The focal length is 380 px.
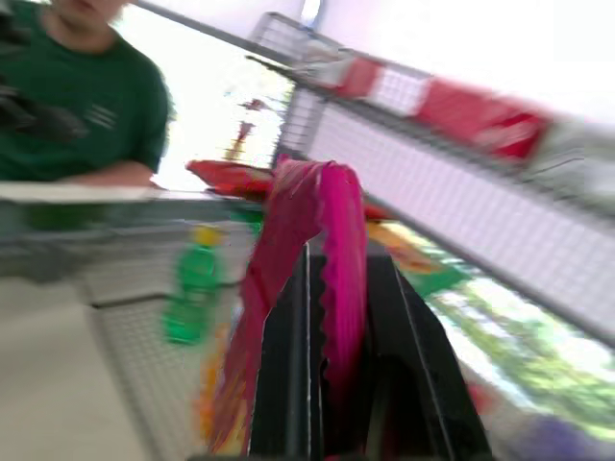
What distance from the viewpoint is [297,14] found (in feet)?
3.409

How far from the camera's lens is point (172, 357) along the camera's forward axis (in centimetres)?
45.2

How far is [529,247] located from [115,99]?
895 millimetres

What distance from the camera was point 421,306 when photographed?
0.070 m

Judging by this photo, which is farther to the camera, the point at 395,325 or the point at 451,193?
the point at 451,193

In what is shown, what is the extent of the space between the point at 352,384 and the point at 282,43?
1104 mm

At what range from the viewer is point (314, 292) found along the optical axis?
0.067 meters

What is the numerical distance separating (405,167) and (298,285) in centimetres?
89.0

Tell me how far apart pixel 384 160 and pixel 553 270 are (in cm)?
43.6

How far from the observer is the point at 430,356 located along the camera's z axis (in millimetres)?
61

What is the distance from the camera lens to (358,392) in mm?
63

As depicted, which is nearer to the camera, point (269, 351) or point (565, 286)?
point (269, 351)

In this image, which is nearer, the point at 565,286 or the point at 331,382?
the point at 331,382

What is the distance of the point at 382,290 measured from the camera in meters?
0.072

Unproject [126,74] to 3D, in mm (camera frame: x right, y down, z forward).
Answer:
(-370, -325, 792)

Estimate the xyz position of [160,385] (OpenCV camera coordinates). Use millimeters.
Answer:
(-156, 175, 416)

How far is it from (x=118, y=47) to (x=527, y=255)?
93.4 cm

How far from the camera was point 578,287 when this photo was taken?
69.4cm

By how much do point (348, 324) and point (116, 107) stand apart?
34.38 inches

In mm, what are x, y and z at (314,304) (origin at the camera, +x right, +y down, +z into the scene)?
(2, 13, 66)

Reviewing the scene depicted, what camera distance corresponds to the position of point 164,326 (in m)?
0.475
